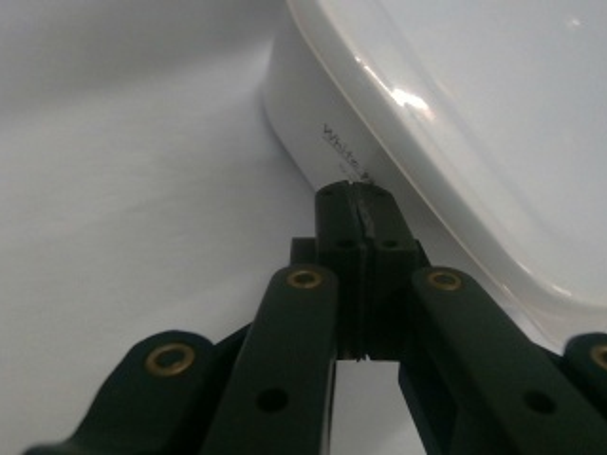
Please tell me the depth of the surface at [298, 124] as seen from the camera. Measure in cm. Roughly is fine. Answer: approximately 11 centimetres
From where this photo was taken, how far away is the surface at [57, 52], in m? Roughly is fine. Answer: approximately 0.12 metres
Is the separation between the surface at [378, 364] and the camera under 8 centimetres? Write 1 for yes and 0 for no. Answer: 0
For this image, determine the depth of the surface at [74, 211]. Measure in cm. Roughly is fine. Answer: approximately 11 centimetres
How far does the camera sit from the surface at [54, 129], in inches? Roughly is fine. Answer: approximately 5 inches
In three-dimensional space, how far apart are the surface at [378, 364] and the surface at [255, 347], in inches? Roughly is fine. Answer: approximately 3 inches
